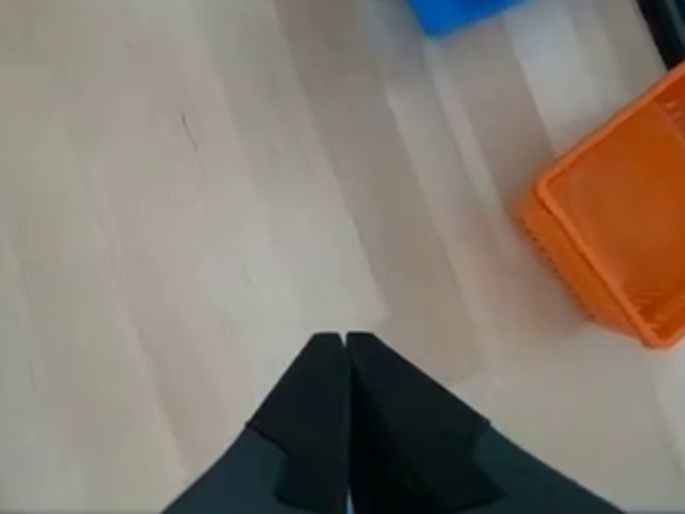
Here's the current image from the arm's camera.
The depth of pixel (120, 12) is 411 mm.
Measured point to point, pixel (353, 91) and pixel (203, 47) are 94 mm apart.
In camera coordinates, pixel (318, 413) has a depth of 79 mm.
